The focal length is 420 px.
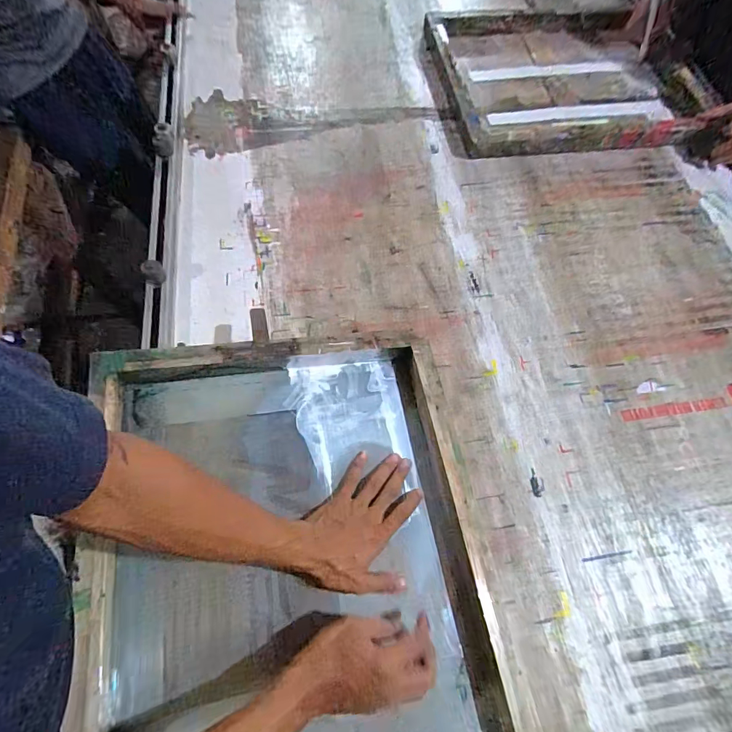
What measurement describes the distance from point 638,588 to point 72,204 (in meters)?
1.401

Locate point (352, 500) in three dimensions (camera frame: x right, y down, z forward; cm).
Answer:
(-1.8, 17.6, 55.1)

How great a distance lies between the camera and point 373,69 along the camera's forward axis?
997 millimetres

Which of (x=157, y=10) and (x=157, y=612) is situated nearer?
(x=157, y=612)

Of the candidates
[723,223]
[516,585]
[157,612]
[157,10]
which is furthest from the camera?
[157,10]

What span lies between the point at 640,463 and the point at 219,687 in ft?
2.023

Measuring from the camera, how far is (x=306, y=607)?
0.501 m

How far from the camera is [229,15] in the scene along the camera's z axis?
106.3 cm

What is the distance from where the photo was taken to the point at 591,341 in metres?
0.706

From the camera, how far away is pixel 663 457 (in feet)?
2.035

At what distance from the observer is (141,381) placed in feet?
1.892

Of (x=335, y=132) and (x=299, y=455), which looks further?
(x=335, y=132)

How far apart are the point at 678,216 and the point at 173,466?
975 mm

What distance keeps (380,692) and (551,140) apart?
3.218 ft

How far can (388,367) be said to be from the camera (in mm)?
649

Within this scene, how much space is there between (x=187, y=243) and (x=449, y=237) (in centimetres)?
47.8

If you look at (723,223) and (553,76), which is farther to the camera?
(553,76)

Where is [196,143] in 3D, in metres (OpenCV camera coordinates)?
(-0.340, -0.445, 0.859)

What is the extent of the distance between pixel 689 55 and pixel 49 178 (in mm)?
1509

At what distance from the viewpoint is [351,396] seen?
62.9cm

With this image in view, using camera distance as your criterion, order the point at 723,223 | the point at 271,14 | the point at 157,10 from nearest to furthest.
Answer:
the point at 723,223 → the point at 157,10 → the point at 271,14

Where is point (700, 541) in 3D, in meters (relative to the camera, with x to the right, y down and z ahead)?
(0.458, 0.240, 0.569)

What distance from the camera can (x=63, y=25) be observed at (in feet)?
2.955
